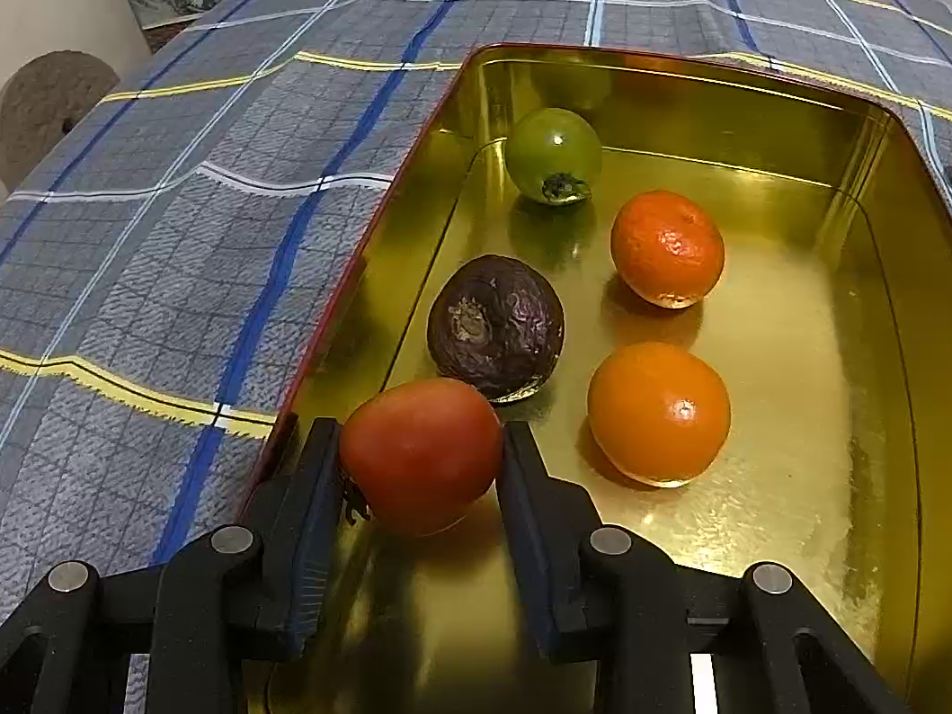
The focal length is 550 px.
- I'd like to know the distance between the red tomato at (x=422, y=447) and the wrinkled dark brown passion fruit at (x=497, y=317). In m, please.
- 0.055 m or so.
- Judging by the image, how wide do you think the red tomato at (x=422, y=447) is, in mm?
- I'd estimate 30 mm.
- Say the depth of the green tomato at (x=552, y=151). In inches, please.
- 7.2 in.
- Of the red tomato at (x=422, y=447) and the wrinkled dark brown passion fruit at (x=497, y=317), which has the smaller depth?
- The red tomato is closer.
